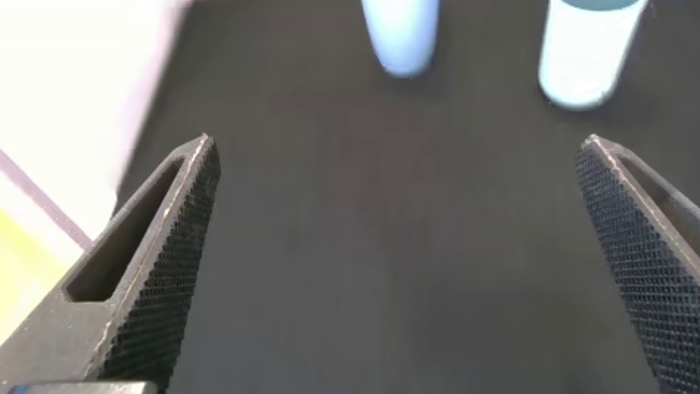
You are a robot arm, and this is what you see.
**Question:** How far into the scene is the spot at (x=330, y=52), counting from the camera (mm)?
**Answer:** Around 557mm.

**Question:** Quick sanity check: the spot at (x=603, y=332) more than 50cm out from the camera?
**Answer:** No.

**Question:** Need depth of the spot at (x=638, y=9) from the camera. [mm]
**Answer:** 346mm from the camera.

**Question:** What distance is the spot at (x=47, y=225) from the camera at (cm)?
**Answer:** Looks like 42.9cm.

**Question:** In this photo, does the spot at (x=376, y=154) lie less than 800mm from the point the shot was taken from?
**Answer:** Yes.

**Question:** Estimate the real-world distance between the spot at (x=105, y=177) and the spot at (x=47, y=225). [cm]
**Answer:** ~6.6cm

